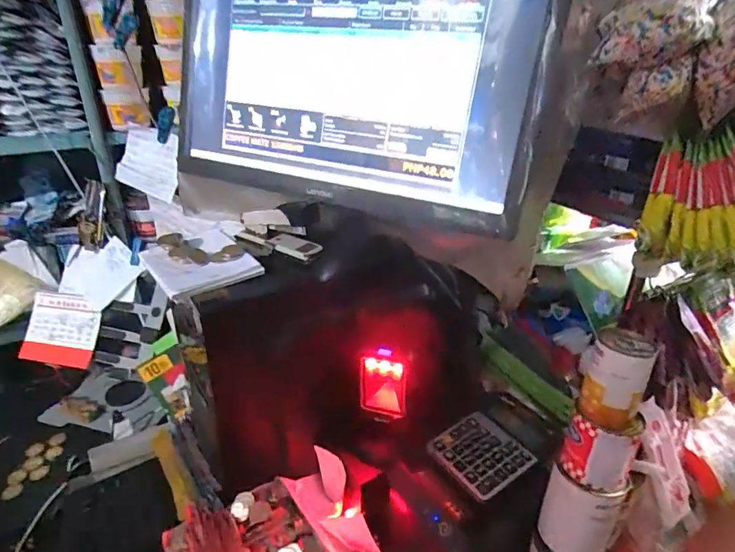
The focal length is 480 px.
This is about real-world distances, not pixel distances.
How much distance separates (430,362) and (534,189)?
0.430 m

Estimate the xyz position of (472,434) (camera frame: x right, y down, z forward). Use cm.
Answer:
(13.8, 20.8, 62.9)

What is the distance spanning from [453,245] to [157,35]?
3.371ft

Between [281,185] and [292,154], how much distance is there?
44 mm

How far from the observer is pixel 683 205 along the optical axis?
459mm

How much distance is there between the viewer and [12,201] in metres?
1.178

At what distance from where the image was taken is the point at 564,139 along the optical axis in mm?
447

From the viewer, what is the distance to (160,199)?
0.892 meters

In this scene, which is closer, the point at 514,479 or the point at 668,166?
the point at 668,166

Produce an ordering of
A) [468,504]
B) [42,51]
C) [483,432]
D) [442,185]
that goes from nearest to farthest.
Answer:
[442,185] → [468,504] → [483,432] → [42,51]

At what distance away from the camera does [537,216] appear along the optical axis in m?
0.477

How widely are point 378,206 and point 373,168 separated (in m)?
0.043

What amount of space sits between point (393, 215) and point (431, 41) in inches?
7.26

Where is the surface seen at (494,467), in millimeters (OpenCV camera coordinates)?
(154, 234, 585)

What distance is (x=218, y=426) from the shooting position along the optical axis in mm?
758

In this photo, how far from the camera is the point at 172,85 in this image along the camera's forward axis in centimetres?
112.2

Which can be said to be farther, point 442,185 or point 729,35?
point 442,185

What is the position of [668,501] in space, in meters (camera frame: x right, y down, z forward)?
(0.371, 0.278, 0.590)

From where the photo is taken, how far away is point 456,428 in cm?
64.3

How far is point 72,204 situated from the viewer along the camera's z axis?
3.891ft

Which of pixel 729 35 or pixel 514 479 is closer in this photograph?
pixel 729 35

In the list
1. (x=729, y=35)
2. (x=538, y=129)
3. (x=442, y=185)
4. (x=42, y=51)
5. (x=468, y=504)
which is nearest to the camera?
(x=729, y=35)
